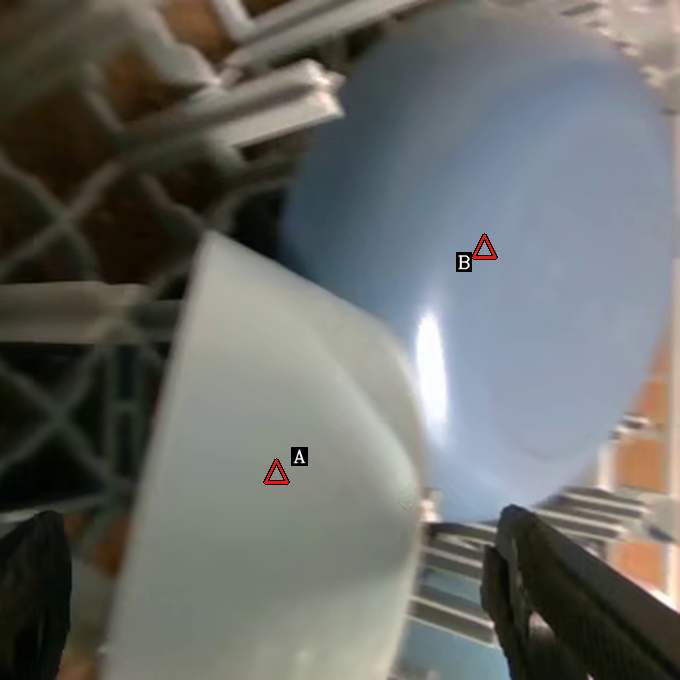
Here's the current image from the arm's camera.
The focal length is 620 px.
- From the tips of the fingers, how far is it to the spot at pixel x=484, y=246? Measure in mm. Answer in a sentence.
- Measured at the fingertips, my distance to the spot at pixel x=484, y=246 is 122 mm.
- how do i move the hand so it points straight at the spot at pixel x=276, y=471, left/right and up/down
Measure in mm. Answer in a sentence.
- In the wrist camera view, aligning the jaws with the spot at pixel x=276, y=471 takes a move of 1 mm to the right and 14 mm up.
